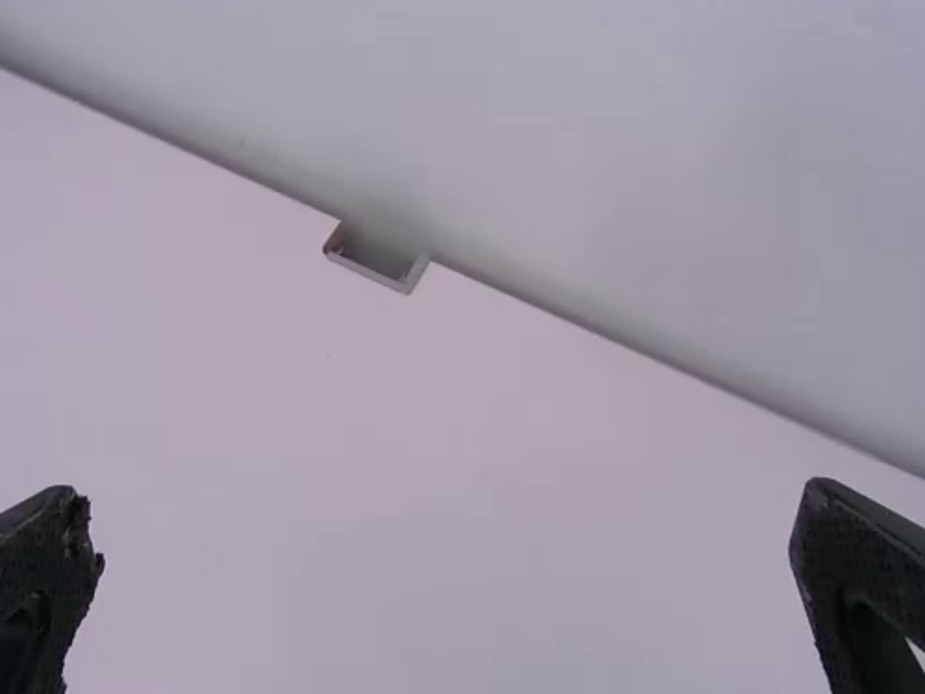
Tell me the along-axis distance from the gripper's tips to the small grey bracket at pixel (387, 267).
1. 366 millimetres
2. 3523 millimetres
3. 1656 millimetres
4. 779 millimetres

1

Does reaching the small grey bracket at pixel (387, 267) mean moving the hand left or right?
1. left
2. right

1

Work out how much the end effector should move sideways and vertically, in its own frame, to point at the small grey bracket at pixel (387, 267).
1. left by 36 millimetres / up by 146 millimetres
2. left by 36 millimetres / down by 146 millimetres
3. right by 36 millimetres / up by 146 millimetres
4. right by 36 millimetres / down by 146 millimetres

2

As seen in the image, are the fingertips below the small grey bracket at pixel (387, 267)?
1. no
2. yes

2

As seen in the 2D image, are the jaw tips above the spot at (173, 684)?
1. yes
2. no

1

